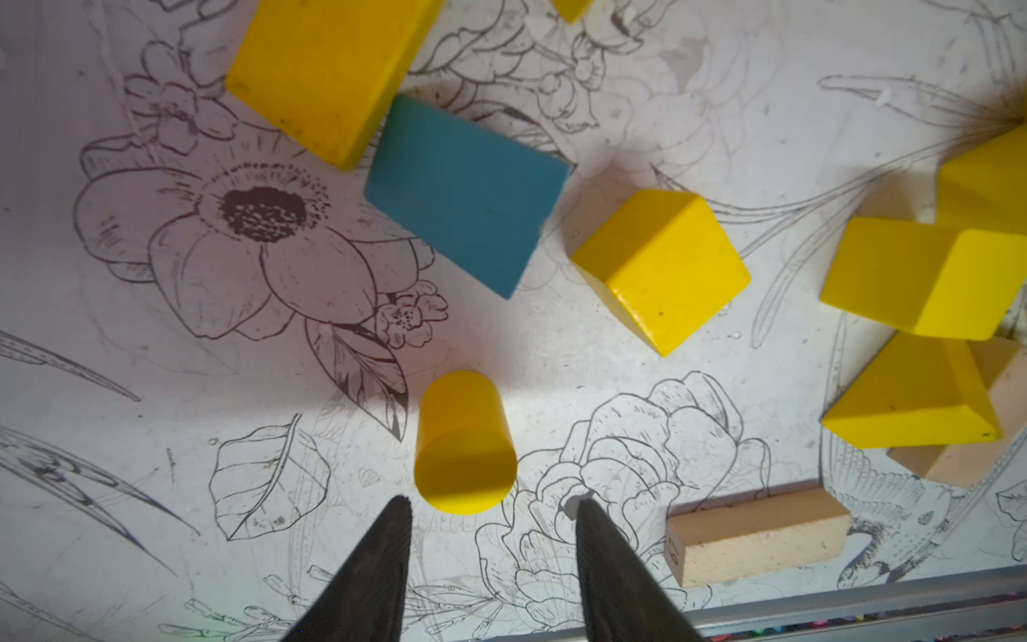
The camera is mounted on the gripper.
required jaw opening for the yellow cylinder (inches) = 1.1
